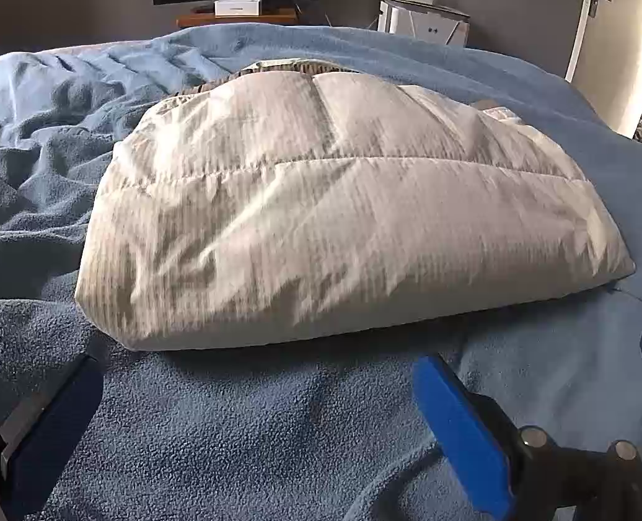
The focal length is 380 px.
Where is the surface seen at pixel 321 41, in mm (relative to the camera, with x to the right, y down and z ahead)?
(15, -413, 640)

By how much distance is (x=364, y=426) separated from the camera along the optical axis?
22.5cm

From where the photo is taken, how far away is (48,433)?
65 mm

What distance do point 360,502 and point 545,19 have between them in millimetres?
2272

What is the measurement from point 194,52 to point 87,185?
402mm

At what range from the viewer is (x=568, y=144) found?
49.0 cm

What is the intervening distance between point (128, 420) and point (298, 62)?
0.393m

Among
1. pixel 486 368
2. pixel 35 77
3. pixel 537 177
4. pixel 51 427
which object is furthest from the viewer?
pixel 35 77

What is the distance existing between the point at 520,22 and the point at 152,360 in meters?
2.176

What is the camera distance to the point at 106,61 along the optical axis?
573 mm

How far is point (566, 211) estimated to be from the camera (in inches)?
12.49

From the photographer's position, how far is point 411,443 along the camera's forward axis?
0.712 ft

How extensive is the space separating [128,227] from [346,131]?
181 mm

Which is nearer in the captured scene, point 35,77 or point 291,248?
point 291,248

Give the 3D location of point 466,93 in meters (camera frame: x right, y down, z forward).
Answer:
(0.251, -0.271, 0.560)

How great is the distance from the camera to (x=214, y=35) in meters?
0.641

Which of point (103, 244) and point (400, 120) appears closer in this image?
point (103, 244)

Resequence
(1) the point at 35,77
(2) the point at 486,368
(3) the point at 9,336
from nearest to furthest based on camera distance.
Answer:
(3) the point at 9,336 < (2) the point at 486,368 < (1) the point at 35,77

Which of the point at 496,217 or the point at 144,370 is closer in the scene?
the point at 144,370

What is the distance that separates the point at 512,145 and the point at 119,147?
384 mm

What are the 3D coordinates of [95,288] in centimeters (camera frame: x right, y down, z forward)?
(-13.9, 1.9, 20.7)

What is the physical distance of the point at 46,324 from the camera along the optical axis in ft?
0.692

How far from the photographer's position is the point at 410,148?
0.296 meters
